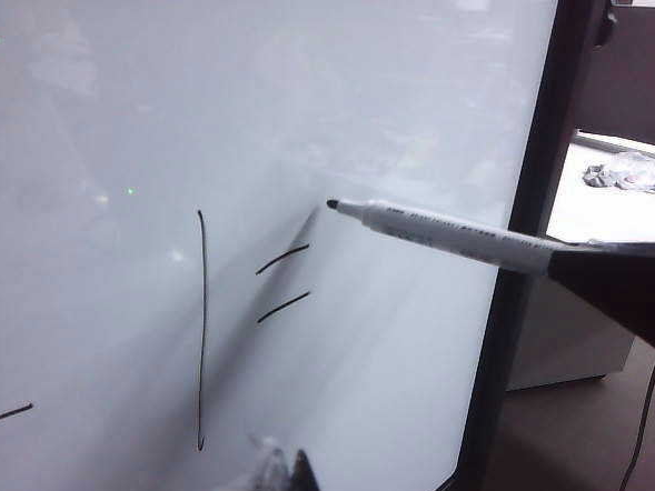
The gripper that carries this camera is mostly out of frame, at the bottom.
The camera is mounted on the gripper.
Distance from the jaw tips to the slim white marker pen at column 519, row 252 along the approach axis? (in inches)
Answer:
4.4
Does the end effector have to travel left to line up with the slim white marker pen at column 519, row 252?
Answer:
no
